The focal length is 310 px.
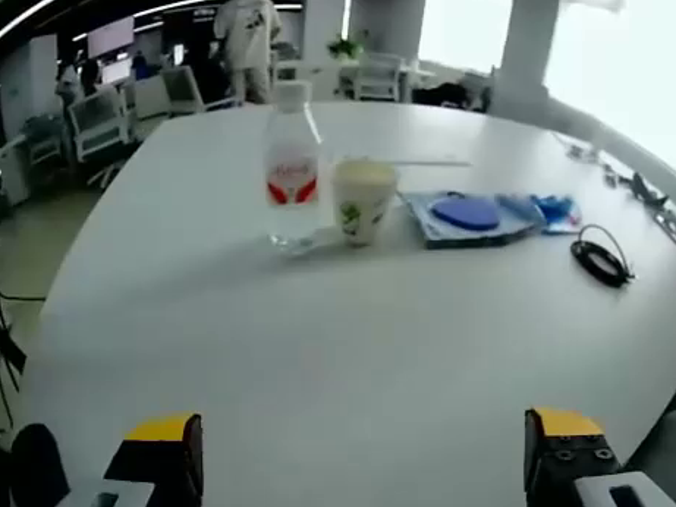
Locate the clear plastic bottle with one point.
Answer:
(292, 166)

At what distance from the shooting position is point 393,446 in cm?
18.0

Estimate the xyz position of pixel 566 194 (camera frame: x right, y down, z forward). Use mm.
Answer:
(532, -155, 581)

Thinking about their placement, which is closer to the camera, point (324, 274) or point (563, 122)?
point (324, 274)

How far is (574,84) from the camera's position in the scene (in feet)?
5.805

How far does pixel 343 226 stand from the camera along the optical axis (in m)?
0.341

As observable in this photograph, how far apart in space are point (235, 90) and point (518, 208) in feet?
8.288

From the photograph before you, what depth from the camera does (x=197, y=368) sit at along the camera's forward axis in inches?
8.66

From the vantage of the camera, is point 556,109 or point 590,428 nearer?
point 590,428

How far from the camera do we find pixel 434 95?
2419 mm

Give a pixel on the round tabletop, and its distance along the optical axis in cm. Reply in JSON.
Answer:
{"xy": [339, 364], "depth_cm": 23.3}

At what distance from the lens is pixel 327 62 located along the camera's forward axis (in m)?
2.883

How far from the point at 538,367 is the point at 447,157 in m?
0.515

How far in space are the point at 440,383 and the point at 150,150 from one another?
2.538 feet

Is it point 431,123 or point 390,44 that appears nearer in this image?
point 431,123

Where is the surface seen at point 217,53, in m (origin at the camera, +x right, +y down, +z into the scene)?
(-0.968, -1.615, 1.978)

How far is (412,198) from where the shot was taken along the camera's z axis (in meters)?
0.421

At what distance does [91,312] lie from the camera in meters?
0.252

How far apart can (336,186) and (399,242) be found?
10.4 cm
